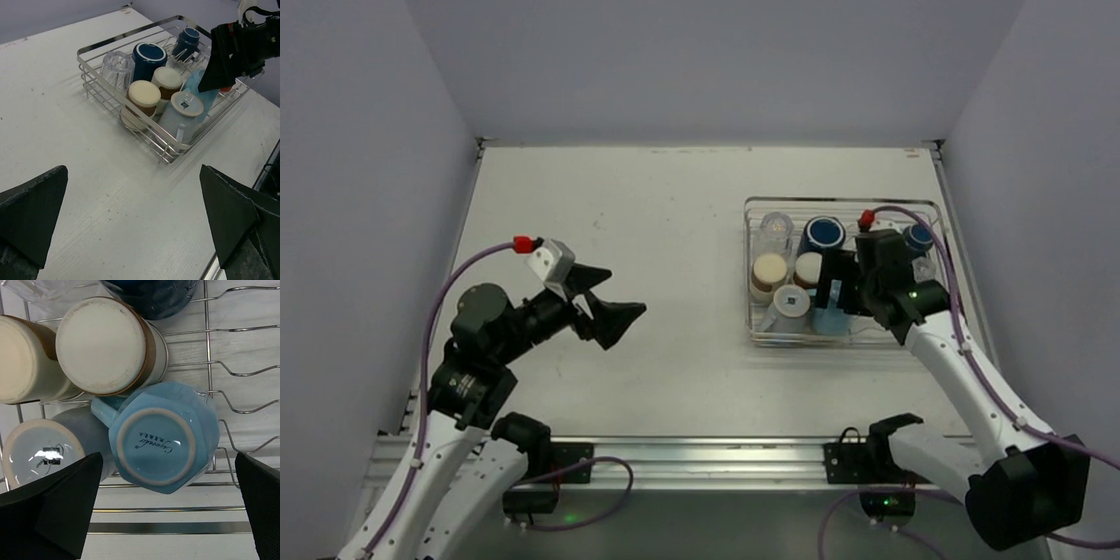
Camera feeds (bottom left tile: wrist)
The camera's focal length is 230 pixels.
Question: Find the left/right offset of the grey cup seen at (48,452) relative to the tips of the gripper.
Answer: Roughly 8.6 cm left for the grey cup seen at (48,452).

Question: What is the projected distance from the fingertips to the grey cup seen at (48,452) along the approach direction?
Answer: About 0.8 cm.

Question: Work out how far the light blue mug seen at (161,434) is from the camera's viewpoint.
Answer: Around 13.0 cm.

